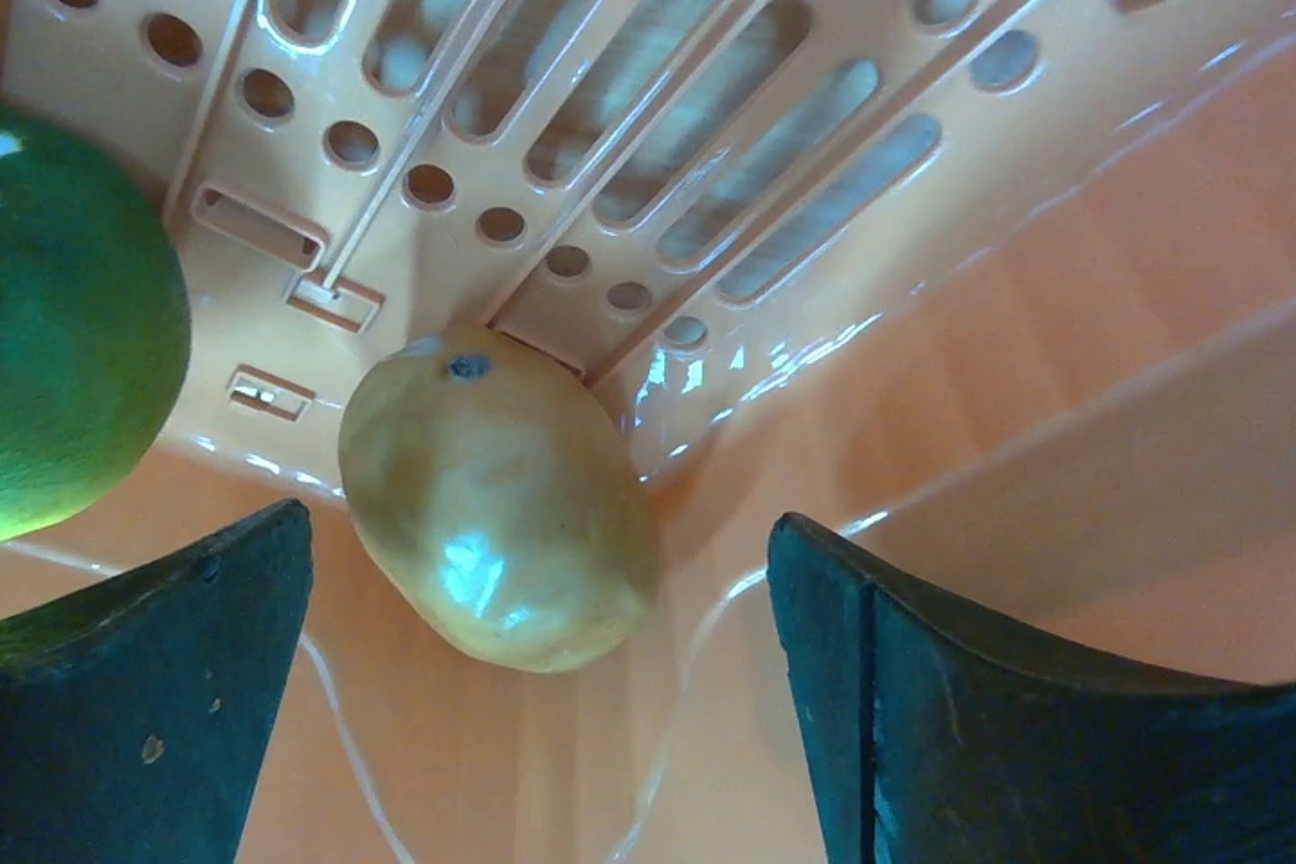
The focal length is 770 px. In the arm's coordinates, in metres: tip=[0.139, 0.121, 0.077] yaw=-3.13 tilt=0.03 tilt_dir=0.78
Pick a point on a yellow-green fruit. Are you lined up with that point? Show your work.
Yellow-green fruit: pixel (0, 305)
Spot straight below the gripper: (545, 381)
Offset right in the image ≈ -0.072 m
Offset up in the image ≈ 0.056 m
Image right, in the arm's axes = (cos(yaw), sin(yaw)) = (cos(-3.13), sin(-3.13)) = (-1.000, -0.012)
Image up, in the arm's axes = (-sin(yaw), cos(yaw)) = (0.012, -1.000)
Move = offset right × image right + offset up × image up = -0.072 × (-1.000, -0.012) + 0.056 × (0.012, -1.000) = (0.073, -0.055) m
New position = tip + move = (0.139, 0.121) + (0.073, -0.055) = (0.212, 0.066) m
Length of the move = √(0.073² + (-0.055)²) = 0.091 m
Lined up (within 0.02 m)? 0.091 ≥ 0.02, so no
